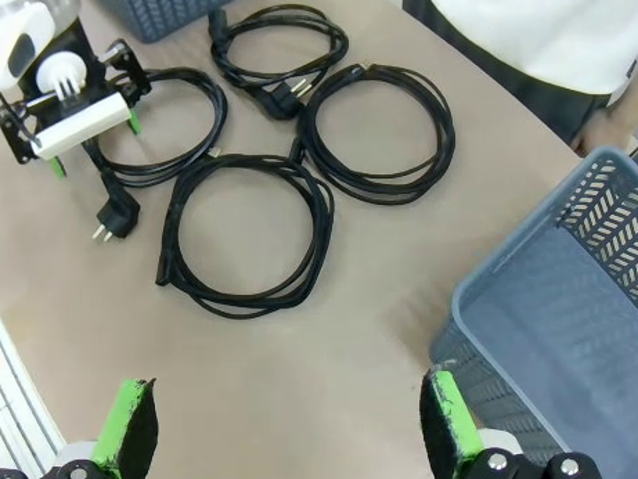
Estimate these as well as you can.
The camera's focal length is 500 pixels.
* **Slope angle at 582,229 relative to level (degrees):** 87
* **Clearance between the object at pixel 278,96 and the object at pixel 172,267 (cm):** 4.4
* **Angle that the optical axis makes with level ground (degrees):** 66
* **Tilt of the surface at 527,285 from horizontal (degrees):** 0
